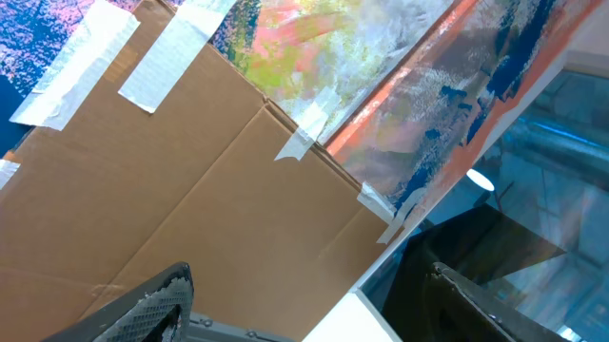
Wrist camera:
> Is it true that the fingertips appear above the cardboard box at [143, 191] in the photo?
No.
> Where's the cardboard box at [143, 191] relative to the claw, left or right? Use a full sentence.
Relative to my fingers, the cardboard box at [143, 191] is on my left.
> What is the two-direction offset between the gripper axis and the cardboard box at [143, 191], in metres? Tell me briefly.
You'd move 0.25 m to the left and 0.16 m down.
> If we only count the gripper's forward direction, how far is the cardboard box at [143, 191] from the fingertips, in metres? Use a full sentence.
The gripper's remaining advance to be level with the cardboard box at [143, 191] is 0.33 m.
